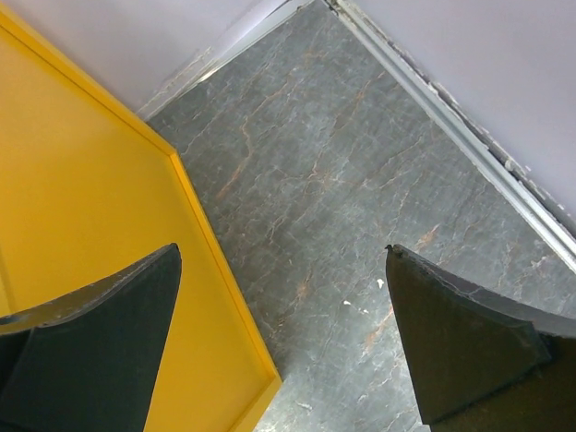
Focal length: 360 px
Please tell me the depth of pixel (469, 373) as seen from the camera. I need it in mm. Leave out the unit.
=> 83
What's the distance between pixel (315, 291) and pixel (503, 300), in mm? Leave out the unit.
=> 364
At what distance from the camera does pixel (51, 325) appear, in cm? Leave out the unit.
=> 7.2
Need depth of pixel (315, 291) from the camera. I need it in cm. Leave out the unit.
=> 44.7
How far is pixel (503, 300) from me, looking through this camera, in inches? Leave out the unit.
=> 3.6
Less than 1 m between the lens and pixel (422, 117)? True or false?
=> true
